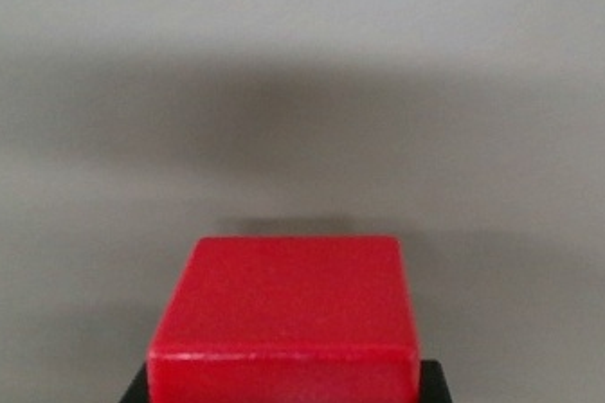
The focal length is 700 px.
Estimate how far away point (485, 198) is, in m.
0.209
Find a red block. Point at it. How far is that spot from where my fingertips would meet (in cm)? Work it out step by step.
Where the fingertips would meet: at (291, 397), depth ≈ 16.4 cm
Red block: at (283, 351), depth ≈ 12.8 cm
Forward = object depth - fingertip depth = 12.8 - 16.4 = -3.6 cm
Right of the fingertips ≈ 0.1 cm
Down from the fingertips ≈ -2.2 cm
Straight-line distance = √(forward² + right² + down²) = √((-3.6)² + 0.1² + (-2.2)²) = 4.2 cm
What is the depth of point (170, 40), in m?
0.195
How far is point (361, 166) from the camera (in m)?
0.205
